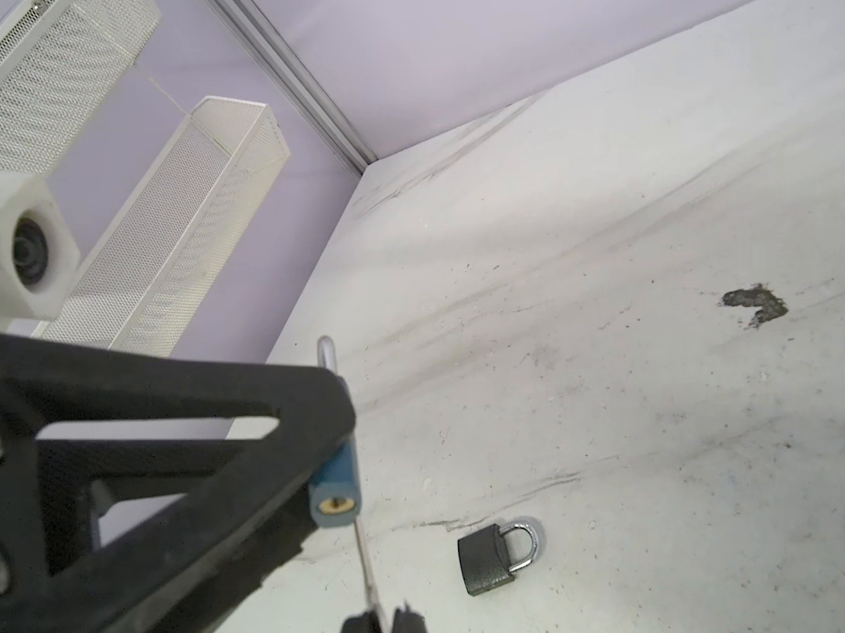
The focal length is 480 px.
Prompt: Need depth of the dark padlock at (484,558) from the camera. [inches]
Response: 11.2in

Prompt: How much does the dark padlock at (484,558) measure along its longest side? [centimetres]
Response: 4.9cm

